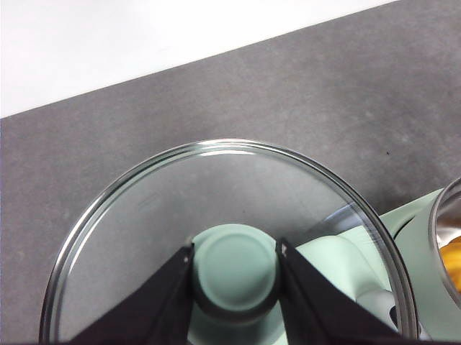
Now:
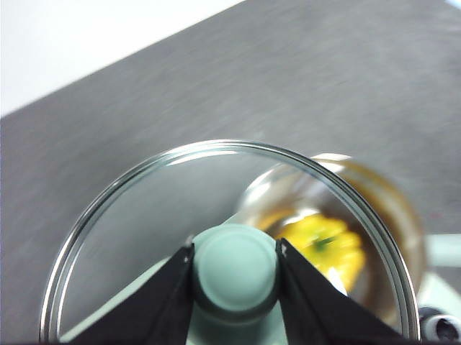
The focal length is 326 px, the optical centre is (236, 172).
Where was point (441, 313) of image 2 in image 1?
out of view
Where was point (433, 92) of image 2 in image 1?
out of view
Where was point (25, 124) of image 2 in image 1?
[184, 81]
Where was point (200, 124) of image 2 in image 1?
[346, 113]
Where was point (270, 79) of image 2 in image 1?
[425, 82]
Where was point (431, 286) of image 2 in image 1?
out of view
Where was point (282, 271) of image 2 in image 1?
on the gripper
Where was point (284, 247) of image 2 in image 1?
on the gripper
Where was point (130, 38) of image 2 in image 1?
[289, 17]
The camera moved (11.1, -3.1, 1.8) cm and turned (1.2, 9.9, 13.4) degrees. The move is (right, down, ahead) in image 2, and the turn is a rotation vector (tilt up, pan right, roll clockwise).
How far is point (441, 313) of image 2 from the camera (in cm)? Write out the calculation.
Same point in image 1: out of view, so can't triangulate
Depth ≈ 30.4 cm
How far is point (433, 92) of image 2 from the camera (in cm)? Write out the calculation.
Same point in image 1: out of view, so can't triangulate
Depth ≈ 55.6 cm
